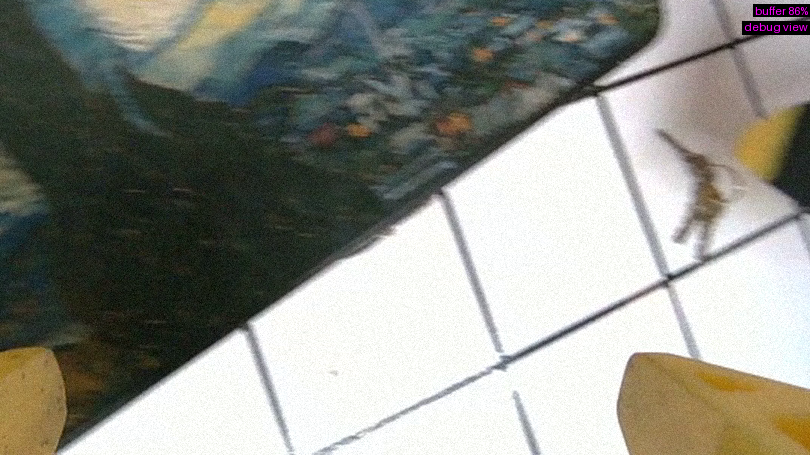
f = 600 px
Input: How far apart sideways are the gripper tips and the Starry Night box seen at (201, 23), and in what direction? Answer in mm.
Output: 37 millimeters to the left
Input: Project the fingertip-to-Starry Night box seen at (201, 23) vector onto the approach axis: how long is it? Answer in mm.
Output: Approximately 91 millimeters
